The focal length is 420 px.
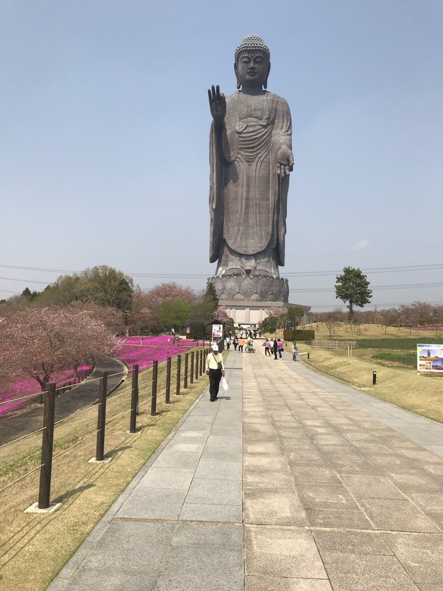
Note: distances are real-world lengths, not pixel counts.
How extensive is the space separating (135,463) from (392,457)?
399 cm

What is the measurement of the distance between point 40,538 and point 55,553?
0.36 metres

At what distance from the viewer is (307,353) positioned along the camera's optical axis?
32.5 m

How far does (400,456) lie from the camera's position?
6.79 metres

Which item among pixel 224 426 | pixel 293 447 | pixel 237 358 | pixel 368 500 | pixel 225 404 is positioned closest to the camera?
pixel 368 500

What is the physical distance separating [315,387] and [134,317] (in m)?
44.1

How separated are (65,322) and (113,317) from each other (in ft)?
64.1

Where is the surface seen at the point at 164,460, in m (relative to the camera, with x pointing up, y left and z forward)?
(-2.43, 0.85, 6.22)

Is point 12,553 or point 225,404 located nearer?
point 12,553

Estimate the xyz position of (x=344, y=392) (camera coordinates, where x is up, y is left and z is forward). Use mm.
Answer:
(-3397, -4330, 14797)

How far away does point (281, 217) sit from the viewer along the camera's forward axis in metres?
71.7

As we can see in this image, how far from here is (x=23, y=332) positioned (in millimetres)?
24422

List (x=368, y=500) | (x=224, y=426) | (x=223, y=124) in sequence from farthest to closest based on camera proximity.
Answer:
(x=223, y=124), (x=224, y=426), (x=368, y=500)

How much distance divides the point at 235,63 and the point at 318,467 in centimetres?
7623

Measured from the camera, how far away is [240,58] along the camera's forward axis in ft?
225

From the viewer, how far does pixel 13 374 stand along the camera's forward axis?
2088 centimetres

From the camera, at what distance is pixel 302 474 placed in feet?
18.7

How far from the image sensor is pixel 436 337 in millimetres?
49750

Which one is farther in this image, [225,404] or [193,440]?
[225,404]

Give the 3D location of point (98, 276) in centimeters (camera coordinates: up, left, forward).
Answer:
(263, 1719, 5900)

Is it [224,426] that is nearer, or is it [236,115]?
[224,426]

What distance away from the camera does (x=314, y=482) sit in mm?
5414

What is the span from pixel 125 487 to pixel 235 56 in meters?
77.5
